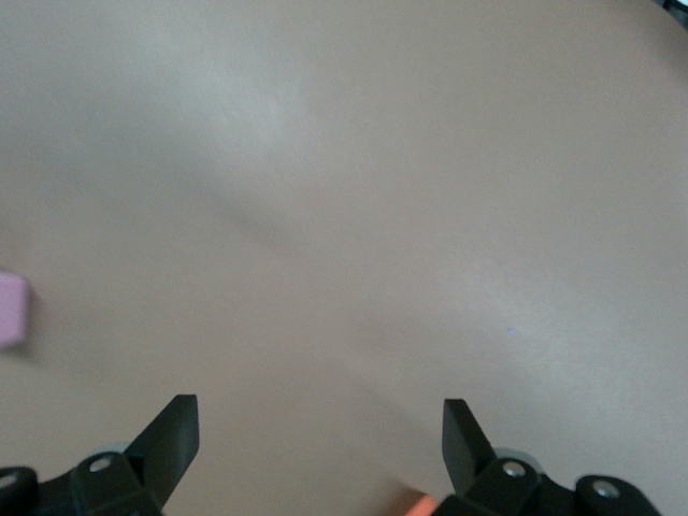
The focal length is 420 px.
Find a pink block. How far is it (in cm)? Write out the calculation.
Position in the image: (10, 310)
Endpoints: (16, 274), (16, 345)
Size in pixels = 345 − 274 = 71 px
Real size ≈ 7.1 cm
Depth = focal length × real size ÷ size in pixels = 420 × 7.1 ÷ 71 = 42.0 cm
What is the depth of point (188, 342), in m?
0.396
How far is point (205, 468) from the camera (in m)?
0.408
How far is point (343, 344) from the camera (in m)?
0.393
